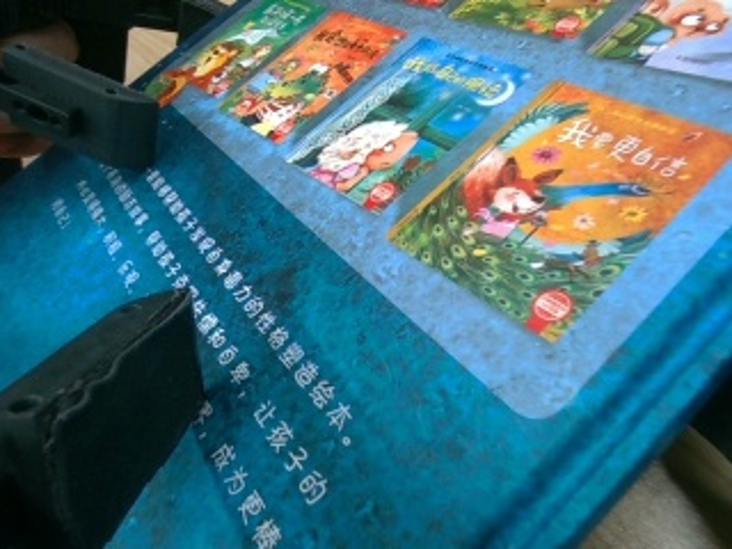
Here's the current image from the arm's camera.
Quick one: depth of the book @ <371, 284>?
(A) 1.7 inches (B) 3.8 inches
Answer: (B) 3.8 inches
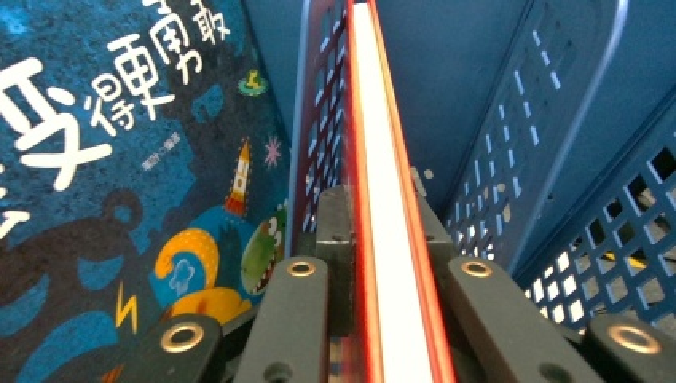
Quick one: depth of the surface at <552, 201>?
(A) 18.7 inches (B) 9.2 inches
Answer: (B) 9.2 inches
